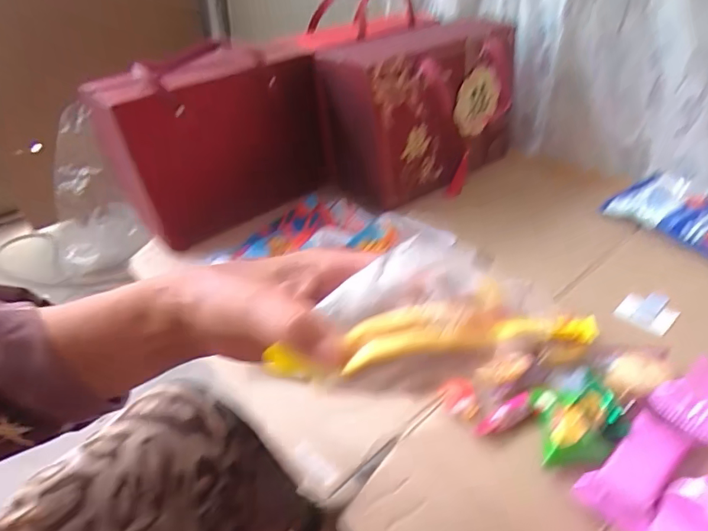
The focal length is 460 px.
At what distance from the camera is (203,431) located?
1.294ft

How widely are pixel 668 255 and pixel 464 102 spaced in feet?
1.050

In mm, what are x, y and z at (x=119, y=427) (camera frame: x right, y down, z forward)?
(-187, 129, 378)

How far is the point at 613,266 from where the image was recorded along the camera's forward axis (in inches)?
19.41

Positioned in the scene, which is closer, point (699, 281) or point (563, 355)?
point (563, 355)

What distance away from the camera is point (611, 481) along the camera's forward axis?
0.969 feet

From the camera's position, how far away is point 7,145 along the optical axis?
49.36 inches

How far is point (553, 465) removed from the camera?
31.6 centimetres

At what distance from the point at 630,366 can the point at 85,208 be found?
1.475 m

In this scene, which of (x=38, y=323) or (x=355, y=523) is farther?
(x=355, y=523)

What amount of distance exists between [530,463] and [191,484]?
25.9 cm

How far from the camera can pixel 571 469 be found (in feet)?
1.021

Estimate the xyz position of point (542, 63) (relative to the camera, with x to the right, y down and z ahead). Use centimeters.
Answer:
(29.1, -31.1, 70.3)

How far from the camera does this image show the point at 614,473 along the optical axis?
29.8 cm

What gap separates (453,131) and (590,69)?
0.214m

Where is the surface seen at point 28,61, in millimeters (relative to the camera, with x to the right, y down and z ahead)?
(-671, -421, 984)

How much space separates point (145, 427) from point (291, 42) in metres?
0.601

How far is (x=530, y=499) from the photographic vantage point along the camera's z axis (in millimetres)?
310

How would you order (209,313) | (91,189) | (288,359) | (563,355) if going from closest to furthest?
(288,359), (209,313), (563,355), (91,189)

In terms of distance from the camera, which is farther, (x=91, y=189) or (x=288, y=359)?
(x=91, y=189)

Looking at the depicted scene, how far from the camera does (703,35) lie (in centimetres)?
52.8

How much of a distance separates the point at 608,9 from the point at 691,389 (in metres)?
0.500

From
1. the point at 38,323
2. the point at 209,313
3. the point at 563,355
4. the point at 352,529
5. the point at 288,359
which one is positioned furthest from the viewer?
the point at 563,355
